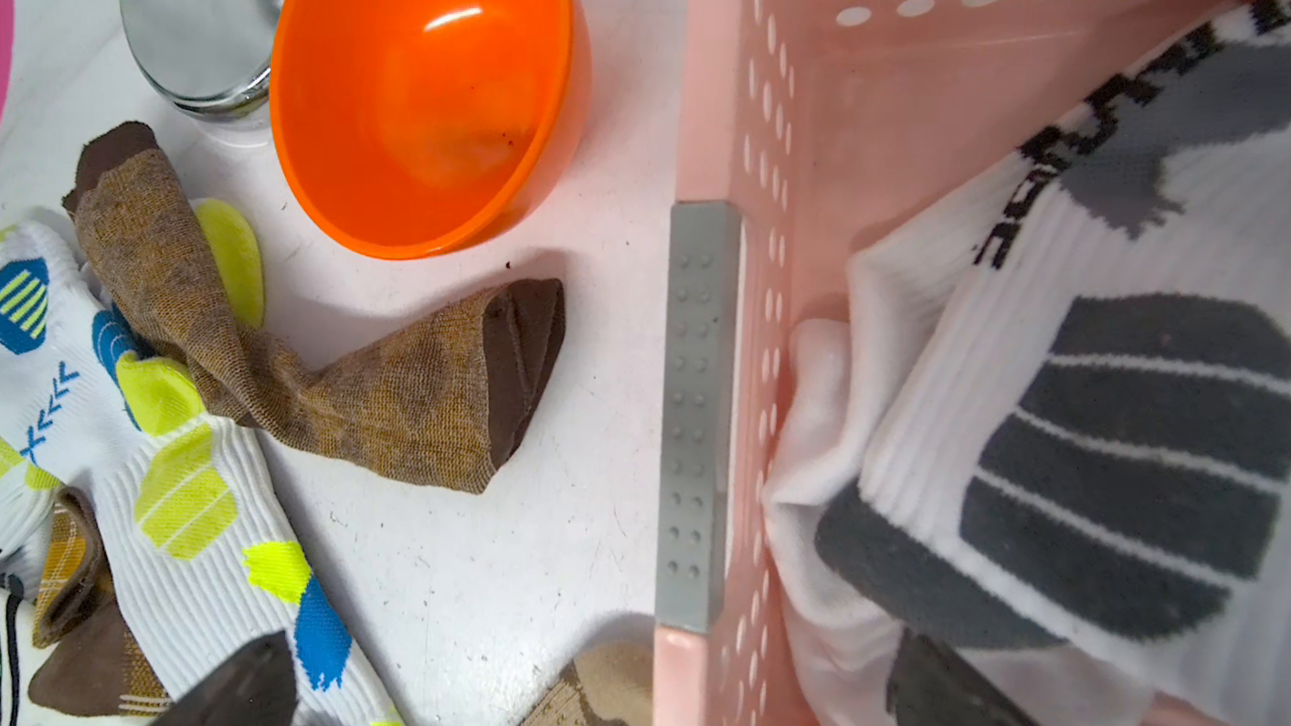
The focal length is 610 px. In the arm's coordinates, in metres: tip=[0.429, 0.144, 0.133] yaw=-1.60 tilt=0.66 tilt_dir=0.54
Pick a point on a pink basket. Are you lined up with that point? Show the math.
Pink basket: at (725, 60)
Spot straight below the gripper: (651, 604)
Offset right in the image ≈ 0.016 m
Offset up in the image ≈ 0.102 m
Image right, in the arm's axes = (cos(yaw), sin(yaw)) = (cos(-1.60), sin(-1.60)) = (-0.029, -1.000)
Image up, in the arm's axes = (-sin(yaw), cos(yaw)) = (1.000, -0.029)
Move = offset right * image right + offset up * image up = 0.016 * (-0.029, -1.000) + 0.102 * (1.000, -0.029) = (0.102, -0.019) m
New position = tip + move = (0.429, 0.144) + (0.102, -0.019) = (0.531, 0.125) m
Distance to move = sqrt(0.102^2 + (-0.019)^2) = 0.104 m
Lined up (within 0.02 m)? 0.104 >= 0.02, so no
